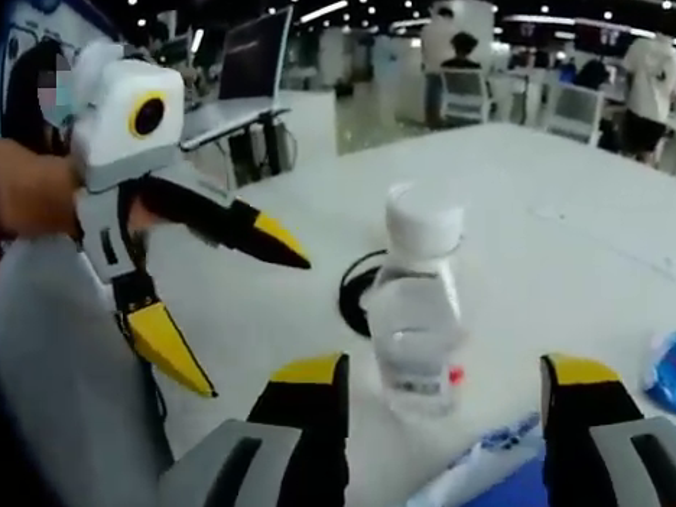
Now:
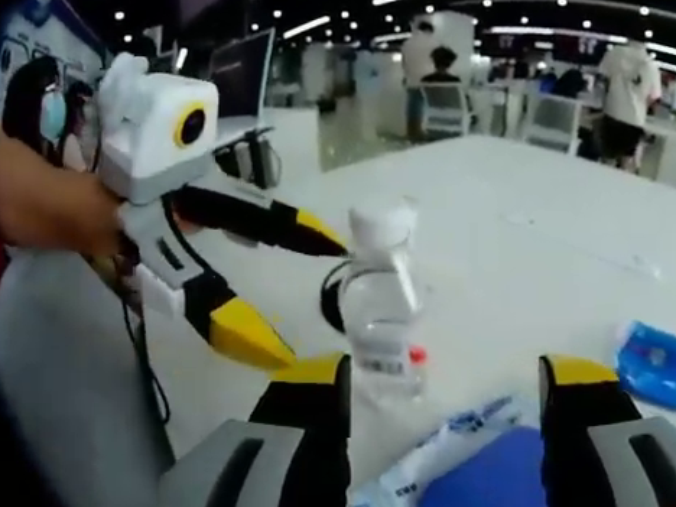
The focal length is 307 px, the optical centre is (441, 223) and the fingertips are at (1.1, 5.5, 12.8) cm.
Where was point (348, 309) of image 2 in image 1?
[374, 314]
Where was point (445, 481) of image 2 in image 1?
[476, 504]
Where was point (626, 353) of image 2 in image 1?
[664, 364]
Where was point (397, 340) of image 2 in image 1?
[431, 352]
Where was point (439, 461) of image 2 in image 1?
[471, 483]
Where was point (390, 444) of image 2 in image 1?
[419, 466]
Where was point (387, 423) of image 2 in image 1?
[417, 444]
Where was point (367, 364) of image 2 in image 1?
[398, 386]
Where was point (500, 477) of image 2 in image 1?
[533, 498]
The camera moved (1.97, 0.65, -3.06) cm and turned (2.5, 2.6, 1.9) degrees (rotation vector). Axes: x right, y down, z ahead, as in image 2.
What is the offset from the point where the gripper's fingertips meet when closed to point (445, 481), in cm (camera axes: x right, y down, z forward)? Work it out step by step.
In image 1: (476, 504)
Lens distortion: too large to triangulate
Estimated depth ≈ 15.3 cm
Right of the camera ≈ 0.3 cm
Down from the camera ≈ 17.5 cm
Offset = (right, down, depth) − fingertips = (0.3, 17.5, 15.3) − (1.1, 5.5, 12.8) = (-0.8, 12.0, 2.5) cm
Between the fingers? no
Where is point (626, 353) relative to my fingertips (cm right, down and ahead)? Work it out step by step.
In image 1: (664, 364)
Lens distortion: too large to triangulate
Estimated depth ≈ 23.8 cm
Right of the camera ≈ 17.8 cm
Down from the camera ≈ 12.5 cm
Offset = (right, down, depth) − fingertips = (17.8, 12.5, 23.8) − (1.1, 5.5, 12.8) = (16.7, 7.0, 11.0) cm
Between the fingers? no
